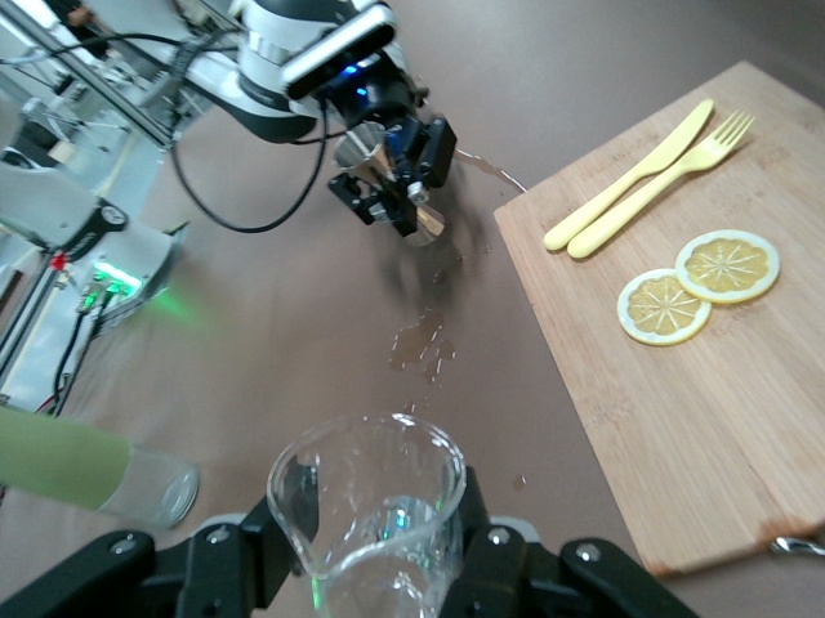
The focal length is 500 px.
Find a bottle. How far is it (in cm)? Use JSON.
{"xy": [65, 460], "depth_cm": 44.7}
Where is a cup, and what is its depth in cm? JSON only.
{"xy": [365, 492], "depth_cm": 16.9}
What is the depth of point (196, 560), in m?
0.10
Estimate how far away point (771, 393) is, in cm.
27.3
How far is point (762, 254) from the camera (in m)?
0.31
